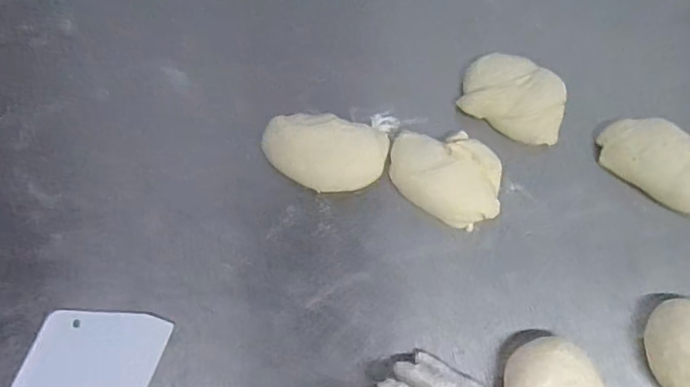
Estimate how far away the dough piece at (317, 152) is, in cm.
55.5
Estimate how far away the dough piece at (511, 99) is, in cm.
57.0
